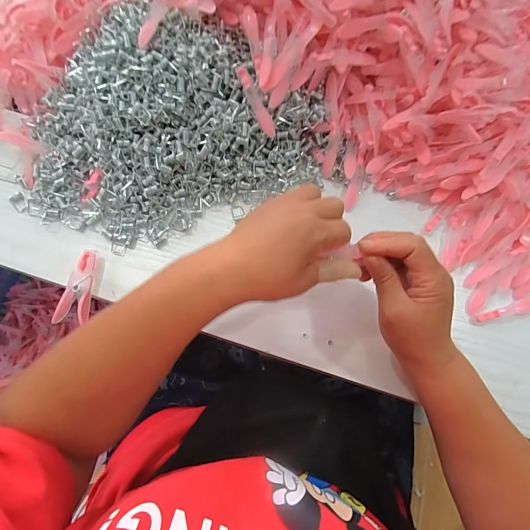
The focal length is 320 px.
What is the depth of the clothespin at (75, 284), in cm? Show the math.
Opposite edges: (91, 251), (57, 323)
Real size ≈ 8.3 cm
Size in the image = √((91 - 57)² + (323 - 251)²) = 80 px
Depth = focal length · real size / size in the image = 320 · 8.3 / 80 = 33.2 cm
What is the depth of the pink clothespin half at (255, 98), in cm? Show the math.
Opposite edges: (239, 66), (273, 137)
Real size ≈ 8.6 cm
Size in the image = √((273 - 239)² + (137 - 66)²) = 79 px
Depth = focal length · real size / size in the image = 320 · 8.6 / 79 = 34.8 cm
